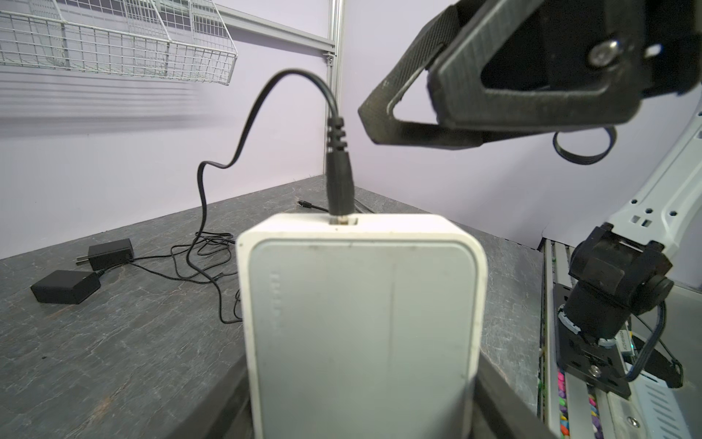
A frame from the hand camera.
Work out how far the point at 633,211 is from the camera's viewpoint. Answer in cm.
31.1 cm
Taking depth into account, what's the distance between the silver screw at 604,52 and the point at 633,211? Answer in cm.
35.4 cm
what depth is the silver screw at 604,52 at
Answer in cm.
8.3 cm
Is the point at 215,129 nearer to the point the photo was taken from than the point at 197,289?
no
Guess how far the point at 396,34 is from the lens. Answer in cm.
71.7 cm
